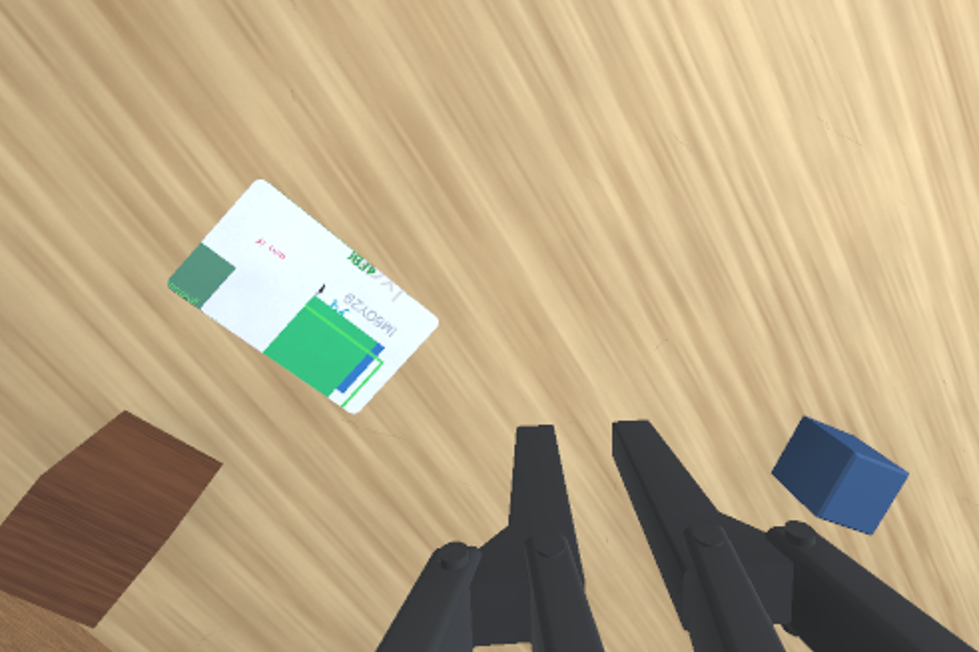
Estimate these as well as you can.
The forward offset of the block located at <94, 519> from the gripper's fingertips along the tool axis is 3.1 cm.
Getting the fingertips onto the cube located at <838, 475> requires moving 12.5 cm right, 5.7 cm down and 7.6 cm forward.
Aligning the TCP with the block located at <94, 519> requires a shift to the left.
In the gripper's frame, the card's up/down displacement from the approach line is 2.5 cm up.
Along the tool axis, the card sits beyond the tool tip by 7.3 cm.
